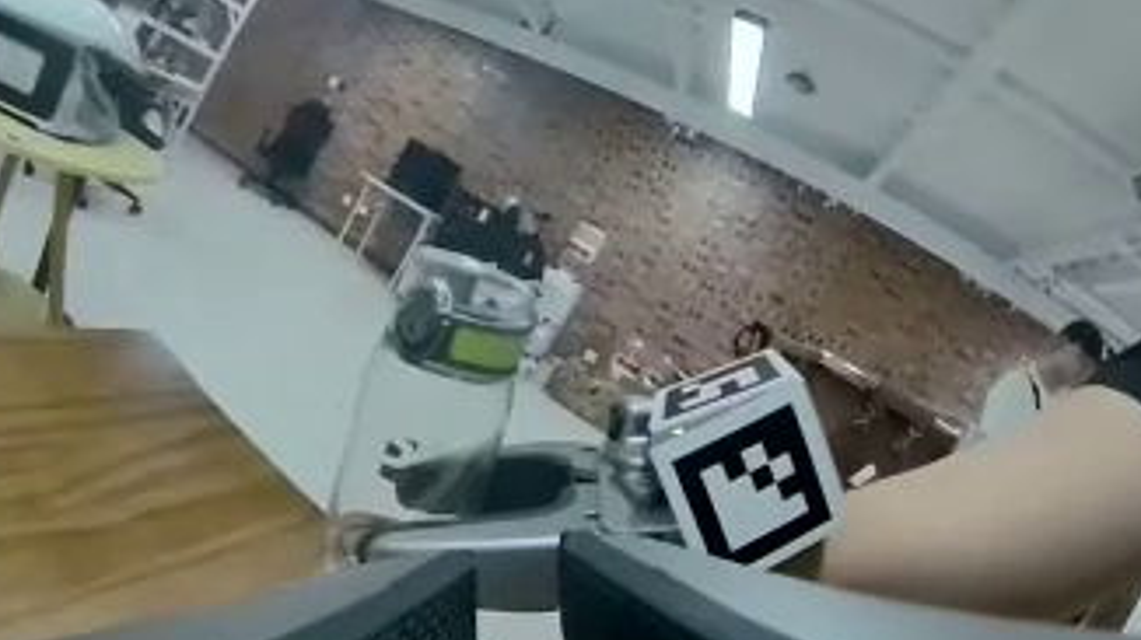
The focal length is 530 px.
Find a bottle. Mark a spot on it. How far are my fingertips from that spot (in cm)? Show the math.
Where the fingertips would meet: pixel (551, 534), depth ≈ 11.0 cm
Bottle: pixel (428, 424), depth ≈ 21.9 cm
Forward = object depth - fingertip depth = 21.9 - 11.0 = 10.9 cm
Right of the fingertips ≈ -4.5 cm
Down from the fingertips ≈ 0.4 cm
Straight-line distance = √(forward² + right² + down²) = √(10.9² + (-4.5)² + 0.4²) = 11.8 cm
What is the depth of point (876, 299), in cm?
364.1
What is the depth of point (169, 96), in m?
3.318
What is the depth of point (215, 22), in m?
3.590
